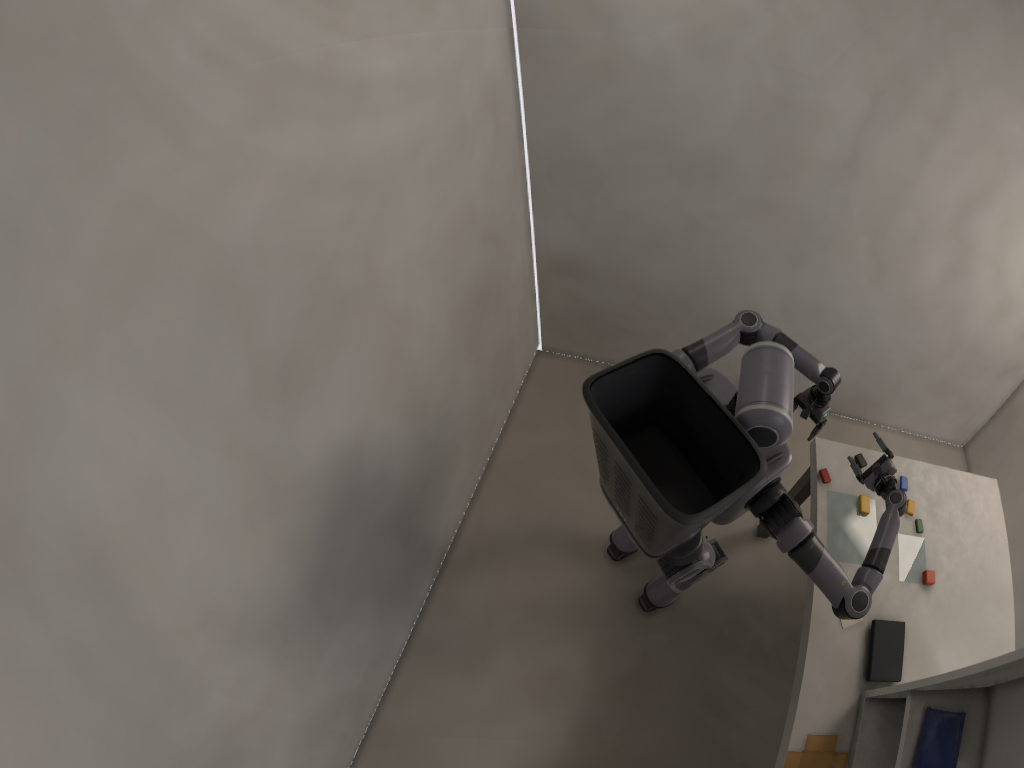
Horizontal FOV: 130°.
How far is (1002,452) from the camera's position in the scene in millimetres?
1532

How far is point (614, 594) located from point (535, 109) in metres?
2.14

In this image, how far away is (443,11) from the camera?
1011 mm

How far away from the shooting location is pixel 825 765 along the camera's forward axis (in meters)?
0.72

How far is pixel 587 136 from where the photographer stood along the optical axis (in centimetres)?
169.3

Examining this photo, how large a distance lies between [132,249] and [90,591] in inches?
21.90

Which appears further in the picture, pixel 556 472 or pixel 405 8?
pixel 556 472

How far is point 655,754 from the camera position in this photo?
1.35 metres

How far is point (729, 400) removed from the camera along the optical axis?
3.437ft

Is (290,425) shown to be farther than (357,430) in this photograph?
No

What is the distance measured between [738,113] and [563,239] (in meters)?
1.04

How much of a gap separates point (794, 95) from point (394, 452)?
1937 mm

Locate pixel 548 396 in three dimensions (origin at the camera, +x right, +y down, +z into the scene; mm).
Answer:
(210, 72, 2597)

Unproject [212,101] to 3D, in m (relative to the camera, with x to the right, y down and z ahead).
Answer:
(-0.491, -0.464, 0.526)

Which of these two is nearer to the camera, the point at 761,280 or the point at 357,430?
the point at 357,430

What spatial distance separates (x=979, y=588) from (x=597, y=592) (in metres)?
1.66

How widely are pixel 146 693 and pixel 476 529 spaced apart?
1.67 m

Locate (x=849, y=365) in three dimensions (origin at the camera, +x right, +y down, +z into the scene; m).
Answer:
(1.845, -0.101, 1.999)

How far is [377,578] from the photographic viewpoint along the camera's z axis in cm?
143.6

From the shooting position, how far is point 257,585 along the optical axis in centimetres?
87.1

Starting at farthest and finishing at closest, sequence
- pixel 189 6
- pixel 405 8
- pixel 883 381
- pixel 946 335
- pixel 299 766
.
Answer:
pixel 883 381
pixel 946 335
pixel 299 766
pixel 405 8
pixel 189 6

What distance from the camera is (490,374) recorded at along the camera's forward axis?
83.45 inches

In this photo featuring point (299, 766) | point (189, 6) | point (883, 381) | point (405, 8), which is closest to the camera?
point (189, 6)
